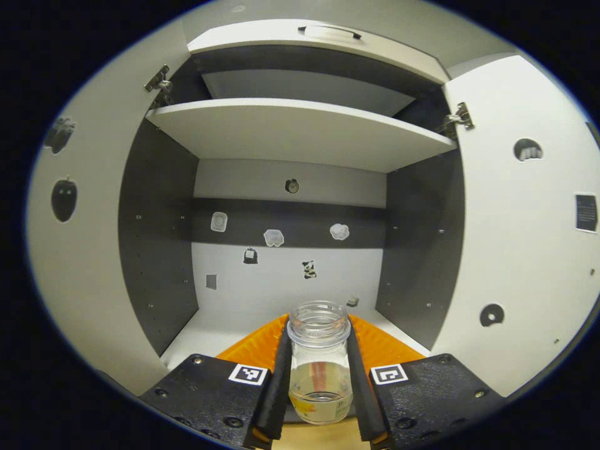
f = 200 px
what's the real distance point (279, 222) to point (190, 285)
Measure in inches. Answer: Around 10.8 inches.
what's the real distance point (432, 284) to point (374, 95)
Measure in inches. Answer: Around 18.2 inches.
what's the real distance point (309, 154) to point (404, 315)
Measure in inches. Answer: Around 17.6 inches.
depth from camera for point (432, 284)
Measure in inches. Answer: Around 11.3 inches.
